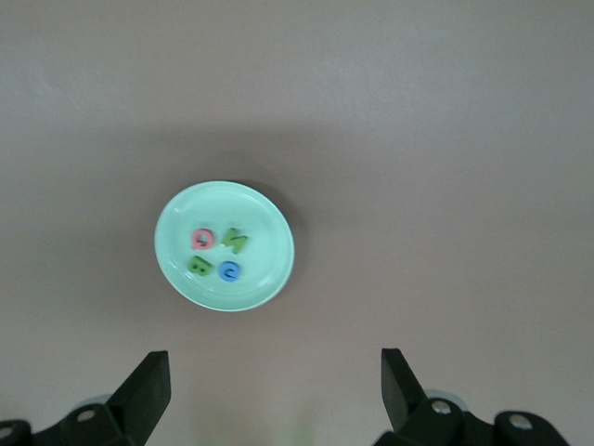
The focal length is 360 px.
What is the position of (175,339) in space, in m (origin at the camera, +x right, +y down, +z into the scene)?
(-0.203, 0.189, 0.588)

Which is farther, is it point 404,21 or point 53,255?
point 53,255

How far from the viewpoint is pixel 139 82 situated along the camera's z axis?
0.469m

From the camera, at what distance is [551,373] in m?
0.580

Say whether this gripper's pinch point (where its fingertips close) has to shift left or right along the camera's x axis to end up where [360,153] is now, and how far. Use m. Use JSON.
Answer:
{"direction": "right", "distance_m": 0.094}

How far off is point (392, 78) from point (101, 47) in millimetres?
375

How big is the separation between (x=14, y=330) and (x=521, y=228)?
817 mm

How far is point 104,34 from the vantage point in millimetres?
453

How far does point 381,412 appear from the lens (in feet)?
2.022

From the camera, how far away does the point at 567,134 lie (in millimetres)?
467

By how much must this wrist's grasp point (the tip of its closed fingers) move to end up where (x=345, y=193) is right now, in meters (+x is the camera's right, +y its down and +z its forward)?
(0.076, -0.103, 0.339)

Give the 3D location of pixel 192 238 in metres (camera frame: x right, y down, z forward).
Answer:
(-0.156, 0.020, 0.525)

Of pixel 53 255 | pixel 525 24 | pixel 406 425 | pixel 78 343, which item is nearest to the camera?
pixel 406 425

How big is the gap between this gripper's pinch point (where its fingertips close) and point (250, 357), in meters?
0.463

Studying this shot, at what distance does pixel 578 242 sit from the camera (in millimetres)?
510

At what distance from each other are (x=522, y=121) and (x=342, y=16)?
0.877 feet

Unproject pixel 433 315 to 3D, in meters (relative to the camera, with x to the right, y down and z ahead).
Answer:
(0.209, 0.141, 0.555)

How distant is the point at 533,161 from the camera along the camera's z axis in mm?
479

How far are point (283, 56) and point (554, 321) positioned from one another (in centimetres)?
56.1

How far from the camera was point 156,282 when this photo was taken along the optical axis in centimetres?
55.7

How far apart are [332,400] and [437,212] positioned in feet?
1.189

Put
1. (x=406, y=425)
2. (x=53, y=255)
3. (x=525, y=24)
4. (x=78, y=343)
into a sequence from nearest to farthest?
1. (x=406, y=425)
2. (x=525, y=24)
3. (x=53, y=255)
4. (x=78, y=343)

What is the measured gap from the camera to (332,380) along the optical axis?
600 mm

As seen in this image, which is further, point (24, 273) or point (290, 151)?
point (24, 273)

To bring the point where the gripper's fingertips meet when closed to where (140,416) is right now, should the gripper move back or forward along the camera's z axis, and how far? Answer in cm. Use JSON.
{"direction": "back", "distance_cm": 4.3}

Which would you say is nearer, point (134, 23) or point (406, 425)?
point (406, 425)

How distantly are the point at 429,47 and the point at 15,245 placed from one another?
65.8 centimetres
